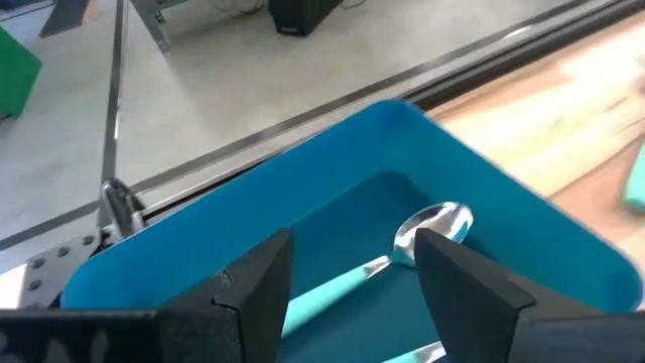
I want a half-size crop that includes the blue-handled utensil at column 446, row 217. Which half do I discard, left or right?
Left
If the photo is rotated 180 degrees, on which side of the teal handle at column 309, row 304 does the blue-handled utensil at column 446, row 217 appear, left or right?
Left
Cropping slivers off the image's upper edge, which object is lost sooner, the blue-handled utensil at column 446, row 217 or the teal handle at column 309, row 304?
The blue-handled utensil
